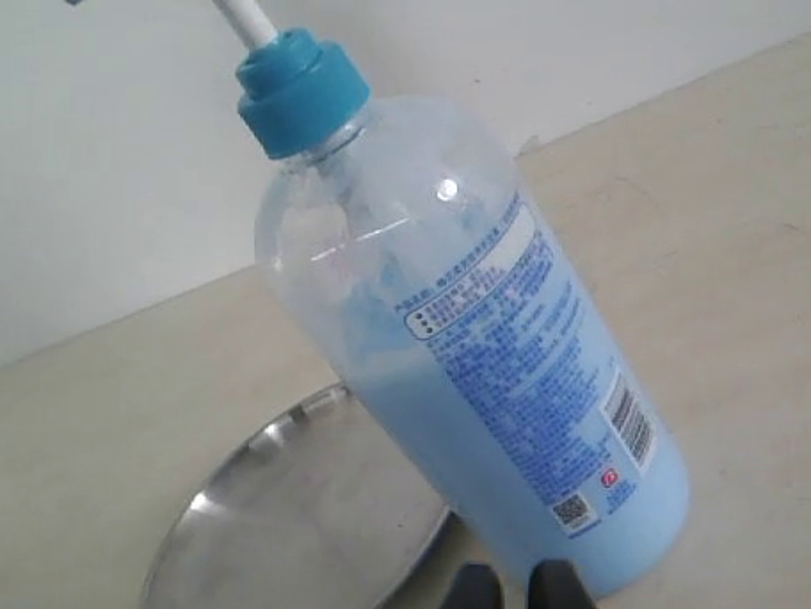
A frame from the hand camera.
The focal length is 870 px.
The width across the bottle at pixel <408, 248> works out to 74 millimetres.
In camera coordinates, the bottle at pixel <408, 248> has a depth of 228 millimetres.
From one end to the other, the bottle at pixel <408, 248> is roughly 205 millimetres.
